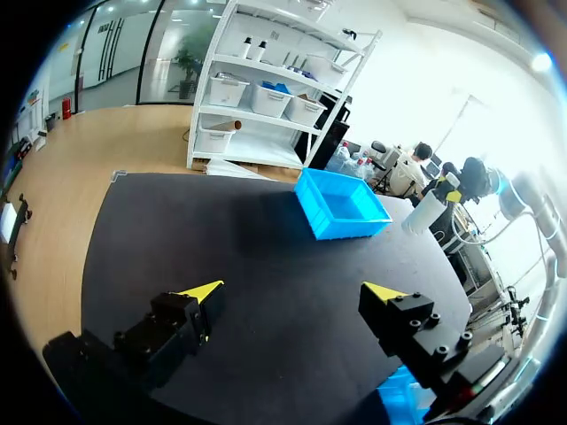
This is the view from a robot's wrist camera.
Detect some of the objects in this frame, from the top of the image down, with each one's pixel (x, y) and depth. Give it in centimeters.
1. white plastic bin: [325, 71]; 113.1 cm
2. white metal shelf: [284, 73]; 109.4 cm
3. white plastic bin: [224, 91]; 105.5 cm
4. white plastic bin: [265, 101]; 119.6 cm
5. white plastic bin: [301, 111]; 133.8 cm
6. white metal shelf: [243, 112]; 118.8 cm
7. cardboard tube: [235, 125]; 130.1 cm
8. white plastic bin: [212, 141]; 131.9 cm
9. black office chair: [377, 146]; 212.9 cm
10. white metal shelf: [241, 148]; 158.9 cm
11. clear plastic bottle: [341, 155]; 192.7 cm
12. clear plastic bottle: [351, 167]; 181.0 cm
13. blue plastic bin: [335, 205]; 51.3 cm

